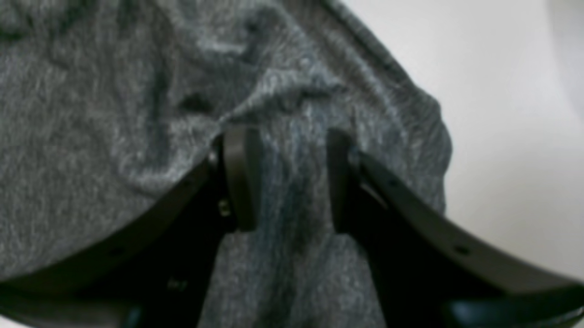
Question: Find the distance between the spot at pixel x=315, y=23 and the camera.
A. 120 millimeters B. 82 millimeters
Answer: A

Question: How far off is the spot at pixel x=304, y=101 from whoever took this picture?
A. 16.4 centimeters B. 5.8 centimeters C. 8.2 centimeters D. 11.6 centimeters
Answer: D

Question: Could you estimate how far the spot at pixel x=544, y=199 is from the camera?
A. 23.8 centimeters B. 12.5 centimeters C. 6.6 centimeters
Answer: B

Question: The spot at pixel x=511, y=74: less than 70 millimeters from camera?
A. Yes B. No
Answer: B

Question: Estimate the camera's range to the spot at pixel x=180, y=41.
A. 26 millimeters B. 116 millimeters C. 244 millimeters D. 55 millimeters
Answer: B

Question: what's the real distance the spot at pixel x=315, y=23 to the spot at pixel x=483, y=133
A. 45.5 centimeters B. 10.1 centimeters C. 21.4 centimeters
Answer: B

